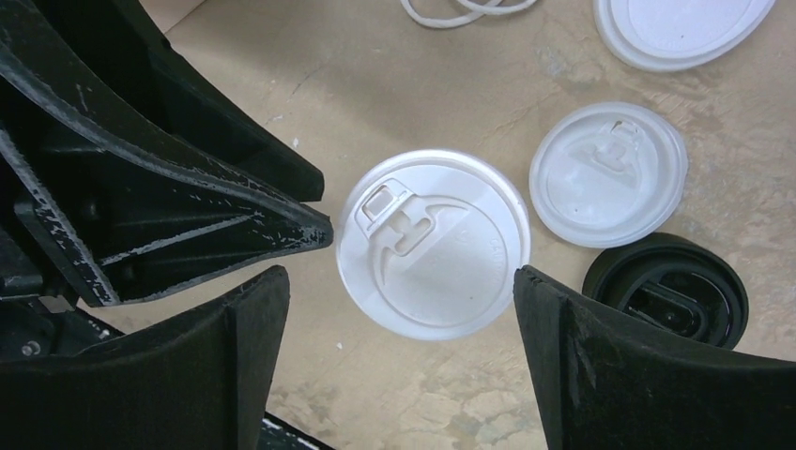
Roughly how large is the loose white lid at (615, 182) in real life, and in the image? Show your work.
Actual size ≈ 9.2 cm
Edge pixels: (557, 124), (659, 226)
Size in the image = sqrt((659 - 557)^2 + (226 - 124)^2) = 144 px
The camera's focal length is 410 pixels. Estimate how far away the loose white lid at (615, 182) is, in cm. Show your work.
Distance = focal length * actual size / size in the image = 410 * 9.2 / 144 = 26.2 cm
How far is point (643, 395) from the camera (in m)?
0.069
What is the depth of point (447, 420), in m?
0.336
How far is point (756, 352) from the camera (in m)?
0.284
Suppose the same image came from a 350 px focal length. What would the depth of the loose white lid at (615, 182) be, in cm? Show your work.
Distance = focal length * actual size / size in the image = 350 * 9.2 / 144 = 22.4 cm
